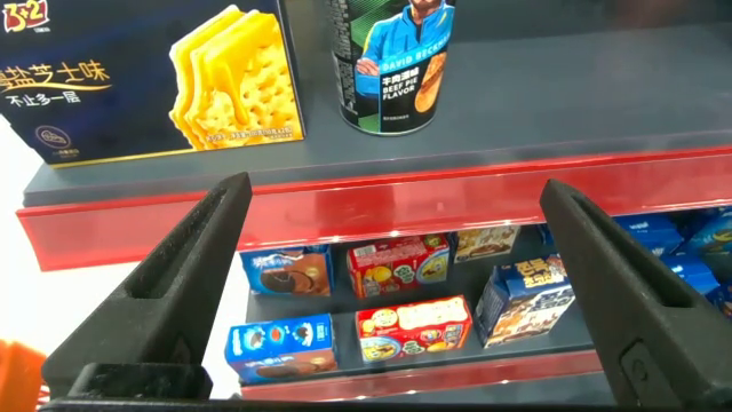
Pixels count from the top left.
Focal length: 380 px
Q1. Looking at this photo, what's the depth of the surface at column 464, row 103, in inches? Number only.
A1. 10.0

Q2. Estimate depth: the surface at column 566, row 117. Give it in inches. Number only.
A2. 9.6

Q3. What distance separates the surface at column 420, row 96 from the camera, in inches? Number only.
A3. 8.7

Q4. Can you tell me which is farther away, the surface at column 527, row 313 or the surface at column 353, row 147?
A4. surface at column 527, row 313

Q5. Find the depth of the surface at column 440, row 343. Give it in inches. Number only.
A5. 19.6

